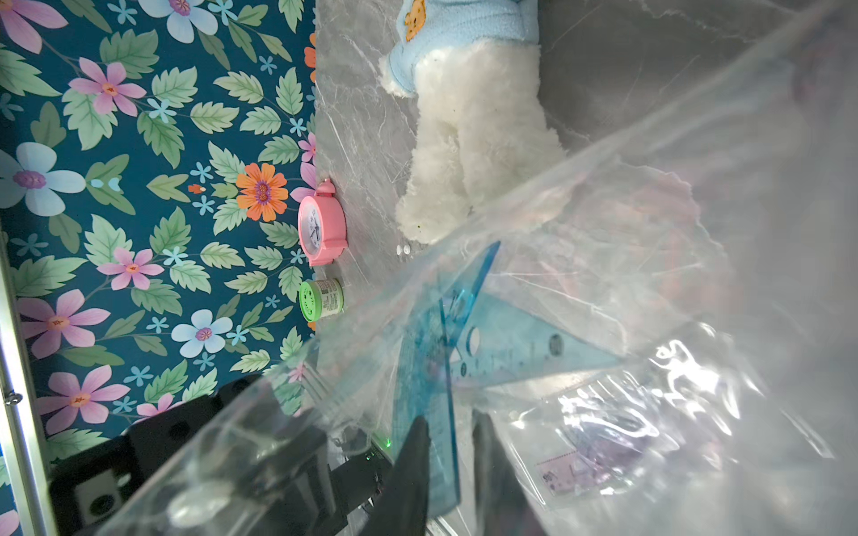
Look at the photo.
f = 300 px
With the gripper opened to 36 millimeters, will the green-lidded jar near <320, 300> fit between the fingers?
Answer:
No
What's the camera depth reading for the green-lidded jar near <320, 300>? Give it in millimeters. No need to be exact.
Answer:
522
